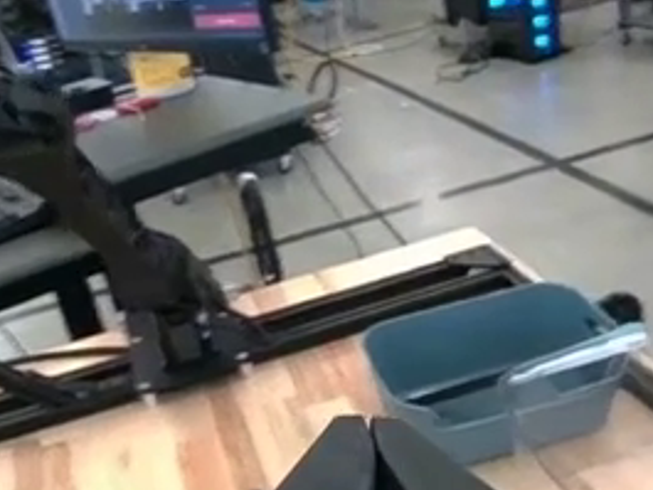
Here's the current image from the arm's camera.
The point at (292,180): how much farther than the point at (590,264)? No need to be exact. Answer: ~4 feet
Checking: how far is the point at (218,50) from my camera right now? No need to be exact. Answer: ~4 feet
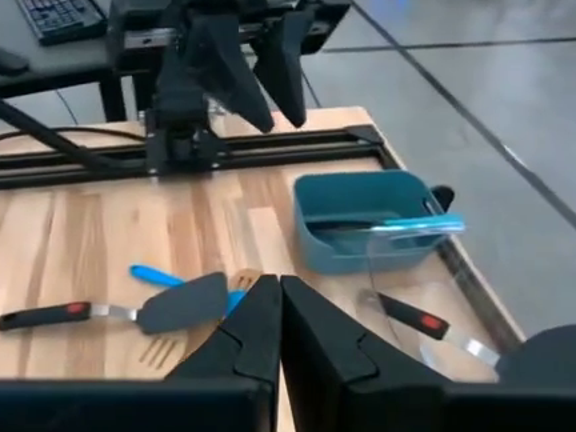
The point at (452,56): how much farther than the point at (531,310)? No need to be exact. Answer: ~5 feet
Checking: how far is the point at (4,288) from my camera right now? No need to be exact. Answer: ~2 feet
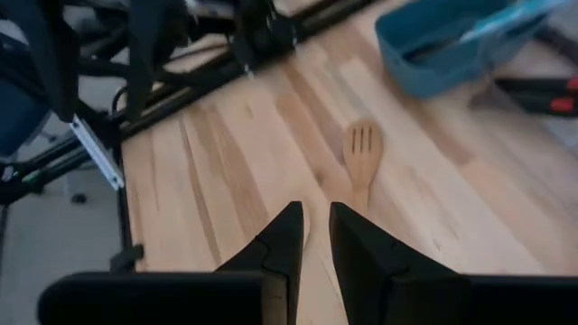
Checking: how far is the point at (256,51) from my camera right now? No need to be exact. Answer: ~2 feet
